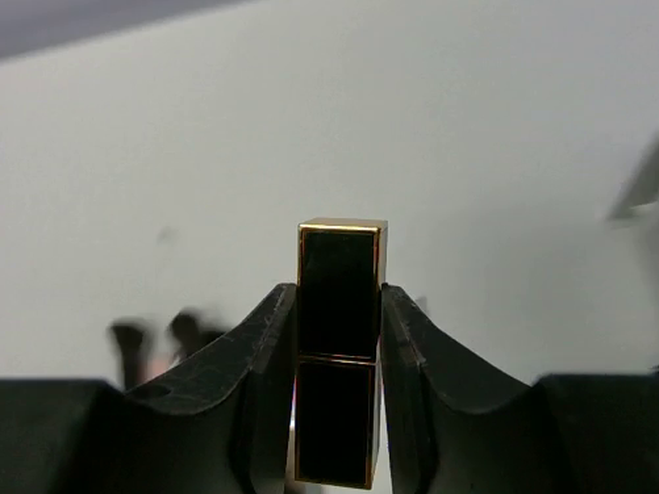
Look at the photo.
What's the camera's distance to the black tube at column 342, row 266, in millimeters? Roughly 140 mm from the viewpoint.
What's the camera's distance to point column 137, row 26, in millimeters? Roughly 571 mm from the viewpoint.
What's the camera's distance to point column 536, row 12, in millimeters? Roughly 447 mm from the viewpoint.
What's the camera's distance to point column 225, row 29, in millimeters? Roughly 535 mm from the viewpoint.
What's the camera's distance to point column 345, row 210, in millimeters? Roughly 424 mm from the viewpoint.
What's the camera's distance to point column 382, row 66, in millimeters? Roughly 467 mm from the viewpoint.
